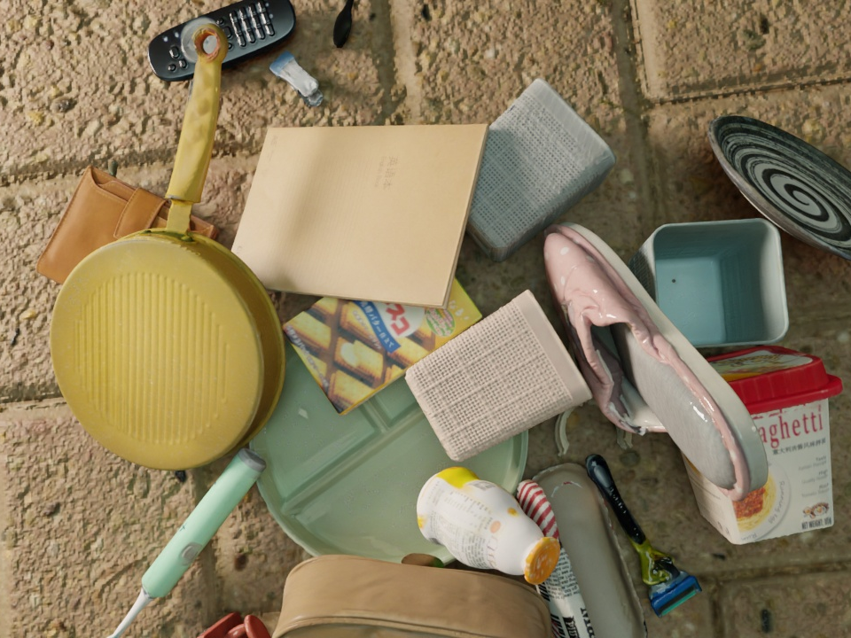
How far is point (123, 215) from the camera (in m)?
0.691
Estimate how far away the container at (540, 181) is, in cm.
65.8
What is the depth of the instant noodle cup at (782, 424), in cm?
61.7
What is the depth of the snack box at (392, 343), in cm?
65.6
